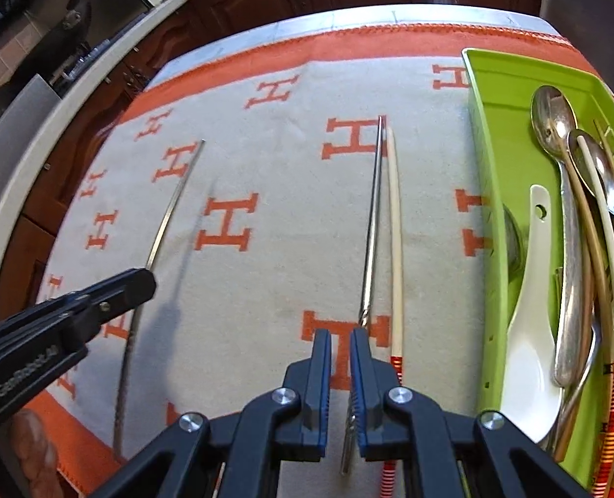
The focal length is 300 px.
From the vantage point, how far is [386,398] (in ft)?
0.24

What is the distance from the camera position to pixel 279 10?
0.71 metres

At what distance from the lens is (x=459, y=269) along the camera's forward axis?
141 millimetres

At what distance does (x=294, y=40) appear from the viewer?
0.31m

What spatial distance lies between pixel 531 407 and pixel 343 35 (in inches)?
15.02

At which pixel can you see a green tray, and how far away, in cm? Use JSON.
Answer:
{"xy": [483, 117], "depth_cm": 12.1}

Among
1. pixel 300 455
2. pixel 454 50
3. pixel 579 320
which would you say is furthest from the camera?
pixel 454 50

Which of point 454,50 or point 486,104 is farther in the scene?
point 454,50

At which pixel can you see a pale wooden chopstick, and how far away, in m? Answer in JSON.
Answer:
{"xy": [394, 235], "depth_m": 0.160}

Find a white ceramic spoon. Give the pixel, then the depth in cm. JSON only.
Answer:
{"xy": [529, 323], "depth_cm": 10.6}

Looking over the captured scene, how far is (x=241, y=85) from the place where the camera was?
0.29m

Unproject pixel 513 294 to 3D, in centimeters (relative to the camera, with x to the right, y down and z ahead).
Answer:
(10.3, 2.2, 12.3)

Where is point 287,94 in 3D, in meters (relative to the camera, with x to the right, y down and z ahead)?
(-0.021, -0.143, 0.252)

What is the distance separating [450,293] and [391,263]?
0.115 ft

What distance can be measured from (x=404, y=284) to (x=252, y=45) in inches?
15.55

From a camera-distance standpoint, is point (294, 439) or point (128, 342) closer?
point (294, 439)

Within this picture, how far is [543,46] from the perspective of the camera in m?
0.20

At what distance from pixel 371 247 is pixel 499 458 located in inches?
4.92

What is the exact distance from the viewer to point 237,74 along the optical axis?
0.31m

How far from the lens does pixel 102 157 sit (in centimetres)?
34.6
